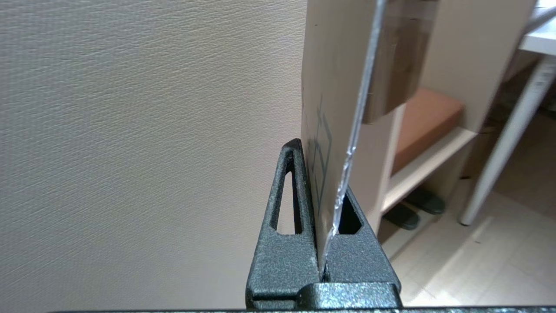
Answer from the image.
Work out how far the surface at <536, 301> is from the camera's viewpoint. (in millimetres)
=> ~864 millimetres
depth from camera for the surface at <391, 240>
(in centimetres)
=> ~99.9 centimetres
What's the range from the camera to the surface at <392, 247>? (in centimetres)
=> ~98.1 centimetres
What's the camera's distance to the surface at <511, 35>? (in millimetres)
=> ~650 millimetres
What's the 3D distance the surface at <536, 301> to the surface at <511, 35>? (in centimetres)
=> ~79.3 centimetres
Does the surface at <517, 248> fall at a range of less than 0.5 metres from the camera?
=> no
